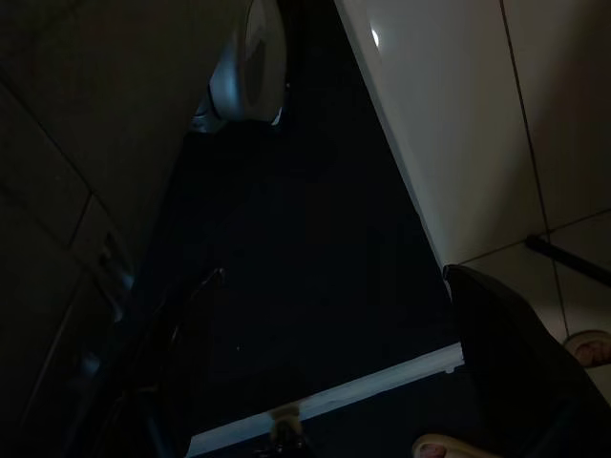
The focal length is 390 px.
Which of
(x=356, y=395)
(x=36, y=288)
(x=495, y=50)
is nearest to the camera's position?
(x=36, y=288)

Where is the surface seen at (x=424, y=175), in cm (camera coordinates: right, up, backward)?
(17.1, 7.0, -55.8)

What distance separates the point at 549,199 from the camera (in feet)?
1.903

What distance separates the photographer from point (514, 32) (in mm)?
509

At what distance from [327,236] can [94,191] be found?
506mm

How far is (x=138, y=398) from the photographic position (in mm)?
67

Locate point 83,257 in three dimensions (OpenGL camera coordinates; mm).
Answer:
(-52, -8, -91)

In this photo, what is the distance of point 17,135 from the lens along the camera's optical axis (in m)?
0.090

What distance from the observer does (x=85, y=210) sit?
0.092 m

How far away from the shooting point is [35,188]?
3.29 inches

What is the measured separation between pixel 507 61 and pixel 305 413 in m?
0.657

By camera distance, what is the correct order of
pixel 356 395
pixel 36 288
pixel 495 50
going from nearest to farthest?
pixel 36 288 < pixel 495 50 < pixel 356 395

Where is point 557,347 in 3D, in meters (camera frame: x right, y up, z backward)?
(0.048, -0.024, -0.073)

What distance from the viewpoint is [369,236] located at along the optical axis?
59.0 cm

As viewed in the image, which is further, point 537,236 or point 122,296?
point 537,236

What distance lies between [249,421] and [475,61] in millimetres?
710

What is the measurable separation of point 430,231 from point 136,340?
55.5 cm

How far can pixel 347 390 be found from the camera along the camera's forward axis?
684 millimetres

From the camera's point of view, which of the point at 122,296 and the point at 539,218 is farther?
the point at 539,218

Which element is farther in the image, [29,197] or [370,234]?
[370,234]

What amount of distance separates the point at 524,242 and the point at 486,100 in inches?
9.07

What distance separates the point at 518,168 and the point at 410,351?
340 mm

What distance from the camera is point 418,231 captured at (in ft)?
1.977
